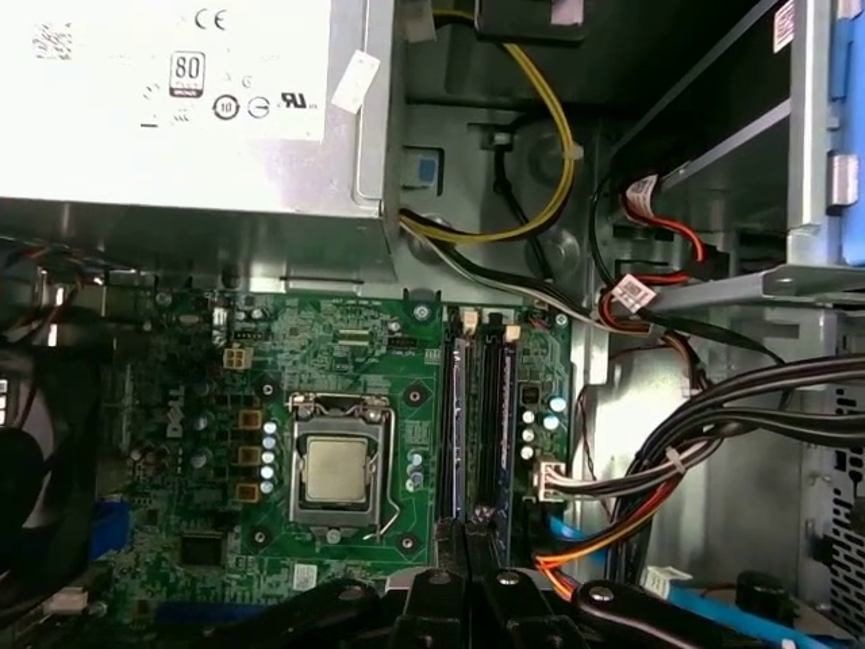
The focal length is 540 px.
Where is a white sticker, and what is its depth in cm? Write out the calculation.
Position in the image: (349, 95)
Edge pixels: (344, 108), (368, 54)
Span in pixels = sqrt((368 - 344)^2 + (108 - 54)^2) = 59 px
Actual span: about 1.6 cm
Depth = focal length * actual span / span in pixels = 540 * 1.6 / 59 = 14.6 cm
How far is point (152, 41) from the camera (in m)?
0.135
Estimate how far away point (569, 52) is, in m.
0.228
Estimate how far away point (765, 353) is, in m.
0.213
